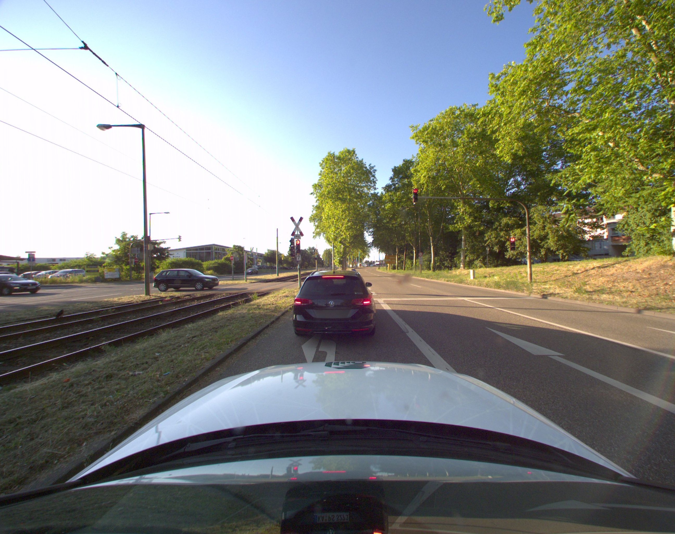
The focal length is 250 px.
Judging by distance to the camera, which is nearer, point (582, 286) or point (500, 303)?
point (500, 303)

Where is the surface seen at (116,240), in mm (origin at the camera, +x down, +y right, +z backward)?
(-3720, -33934, -37882)

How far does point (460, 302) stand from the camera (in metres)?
10.3

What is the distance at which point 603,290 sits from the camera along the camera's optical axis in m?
10.7

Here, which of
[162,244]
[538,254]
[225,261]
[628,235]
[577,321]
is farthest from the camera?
[225,261]

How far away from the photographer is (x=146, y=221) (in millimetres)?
14749

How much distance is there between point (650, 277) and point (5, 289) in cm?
3897

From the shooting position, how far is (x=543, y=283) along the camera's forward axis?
14.5 m

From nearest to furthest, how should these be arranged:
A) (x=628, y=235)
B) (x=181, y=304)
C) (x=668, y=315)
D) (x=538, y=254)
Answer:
(x=668, y=315), (x=181, y=304), (x=628, y=235), (x=538, y=254)

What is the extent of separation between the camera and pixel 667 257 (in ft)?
36.8

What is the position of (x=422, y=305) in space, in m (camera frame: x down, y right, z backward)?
(1.51, 3.10, -9.78)

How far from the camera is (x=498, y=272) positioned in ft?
71.1

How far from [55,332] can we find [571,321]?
45.2 feet

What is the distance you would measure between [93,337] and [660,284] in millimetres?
19274

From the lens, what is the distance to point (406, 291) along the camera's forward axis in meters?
15.3

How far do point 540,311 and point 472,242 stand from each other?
31494 mm

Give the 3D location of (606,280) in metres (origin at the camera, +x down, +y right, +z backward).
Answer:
(0.70, 12.59, -12.03)

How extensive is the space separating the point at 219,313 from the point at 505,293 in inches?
546

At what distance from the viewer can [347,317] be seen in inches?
189

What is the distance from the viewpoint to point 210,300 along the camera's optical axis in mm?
13227

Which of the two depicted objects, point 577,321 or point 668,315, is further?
point 668,315

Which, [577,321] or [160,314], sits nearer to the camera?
[577,321]

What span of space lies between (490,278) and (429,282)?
4876mm
